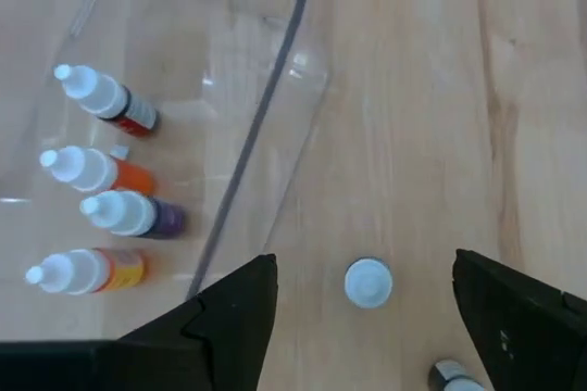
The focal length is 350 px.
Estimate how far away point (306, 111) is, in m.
0.18
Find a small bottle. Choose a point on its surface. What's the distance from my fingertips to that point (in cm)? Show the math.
Where the fingertips would meet: at (362, 260), depth ≈ 11.0 cm
Small bottle: at (103, 97), depth ≈ 14.3 cm
Forward = object depth - fingertip depth = 14.3 - 11.0 = 3.3 cm
Right of the fingertips ≈ -10.3 cm
Down from the fingertips ≈ -6.1 cm
Straight-line distance = sqrt(forward^2 + right^2 + down^2) = sqrt(3.3^2 + (-10.3)^2 + (-6.1)^2) = 12.4 cm
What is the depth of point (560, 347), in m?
0.06
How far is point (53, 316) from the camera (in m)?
0.17
